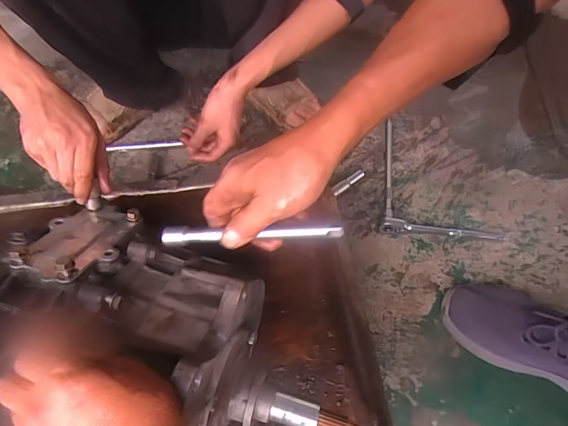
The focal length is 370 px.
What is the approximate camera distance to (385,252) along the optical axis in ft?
1.897

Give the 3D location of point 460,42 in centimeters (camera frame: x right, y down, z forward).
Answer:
(12.5, -12.1, 26.5)

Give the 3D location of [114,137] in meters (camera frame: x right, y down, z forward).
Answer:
(-0.326, -0.146, 0.714)

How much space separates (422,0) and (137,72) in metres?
0.468

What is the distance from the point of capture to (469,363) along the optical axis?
1.596 ft

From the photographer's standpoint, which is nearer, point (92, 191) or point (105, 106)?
point (92, 191)

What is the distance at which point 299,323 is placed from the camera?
19.91 inches

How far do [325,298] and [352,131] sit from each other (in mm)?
307

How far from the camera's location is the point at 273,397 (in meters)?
0.352

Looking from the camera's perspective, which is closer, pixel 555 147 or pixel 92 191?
pixel 92 191

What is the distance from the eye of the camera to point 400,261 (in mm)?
569

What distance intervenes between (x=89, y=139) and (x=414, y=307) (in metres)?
0.465

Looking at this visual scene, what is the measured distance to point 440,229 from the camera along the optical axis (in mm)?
585

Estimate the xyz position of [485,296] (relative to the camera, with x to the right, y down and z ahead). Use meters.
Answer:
(0.268, 0.111, 0.495)

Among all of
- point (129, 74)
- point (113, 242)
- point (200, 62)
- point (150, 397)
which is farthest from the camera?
point (200, 62)

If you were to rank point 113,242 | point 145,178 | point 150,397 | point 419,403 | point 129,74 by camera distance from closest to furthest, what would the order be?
point 150,397
point 113,242
point 419,403
point 129,74
point 145,178

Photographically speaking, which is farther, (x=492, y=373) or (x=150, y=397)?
(x=492, y=373)

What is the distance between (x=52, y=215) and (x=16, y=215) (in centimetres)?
4.5

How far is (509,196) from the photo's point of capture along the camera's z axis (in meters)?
0.640

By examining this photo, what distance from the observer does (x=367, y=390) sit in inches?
14.83

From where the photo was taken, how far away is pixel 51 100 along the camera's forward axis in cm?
39.1

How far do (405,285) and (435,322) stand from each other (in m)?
0.062
